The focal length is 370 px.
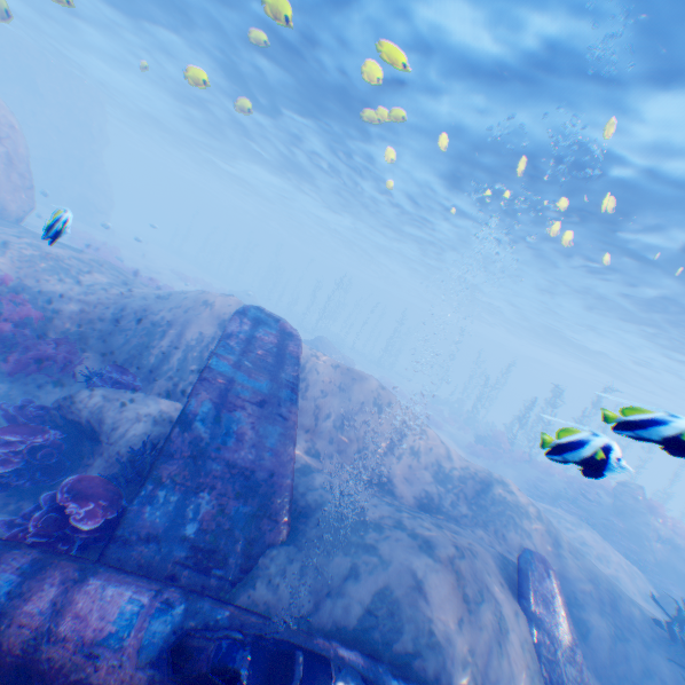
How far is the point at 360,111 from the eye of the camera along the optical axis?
16.2 metres

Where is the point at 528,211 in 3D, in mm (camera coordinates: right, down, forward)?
(8651, -6085, 17331)

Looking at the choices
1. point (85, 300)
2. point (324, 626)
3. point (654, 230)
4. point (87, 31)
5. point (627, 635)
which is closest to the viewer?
point (324, 626)

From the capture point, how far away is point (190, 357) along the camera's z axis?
10182 millimetres

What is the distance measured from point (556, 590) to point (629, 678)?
289 cm

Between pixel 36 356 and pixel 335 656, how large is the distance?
914 cm

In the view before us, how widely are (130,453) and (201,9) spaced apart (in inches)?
686

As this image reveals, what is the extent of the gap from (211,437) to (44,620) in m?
3.32

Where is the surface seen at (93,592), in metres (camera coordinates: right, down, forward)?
(-2.75, 2.76, 3.94)

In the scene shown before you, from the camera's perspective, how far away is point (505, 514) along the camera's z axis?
30.6 ft

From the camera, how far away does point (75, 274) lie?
1208cm

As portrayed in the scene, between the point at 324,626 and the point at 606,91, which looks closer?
the point at 324,626

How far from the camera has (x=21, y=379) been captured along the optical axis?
8.42 metres

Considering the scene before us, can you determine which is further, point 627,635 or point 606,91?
point 606,91

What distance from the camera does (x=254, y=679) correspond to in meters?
4.38

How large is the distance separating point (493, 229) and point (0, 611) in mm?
23500

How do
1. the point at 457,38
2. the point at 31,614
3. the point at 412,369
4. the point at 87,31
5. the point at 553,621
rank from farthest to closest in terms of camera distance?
the point at 412,369 > the point at 87,31 > the point at 457,38 > the point at 553,621 > the point at 31,614

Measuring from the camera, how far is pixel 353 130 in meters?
18.2

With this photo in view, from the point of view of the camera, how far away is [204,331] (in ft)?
35.1

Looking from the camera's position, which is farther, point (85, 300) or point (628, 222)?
point (628, 222)

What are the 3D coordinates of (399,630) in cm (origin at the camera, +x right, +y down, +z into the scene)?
(79, 407, 512)

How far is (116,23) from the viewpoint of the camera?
65.7 ft

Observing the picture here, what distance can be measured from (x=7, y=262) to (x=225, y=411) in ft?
29.8
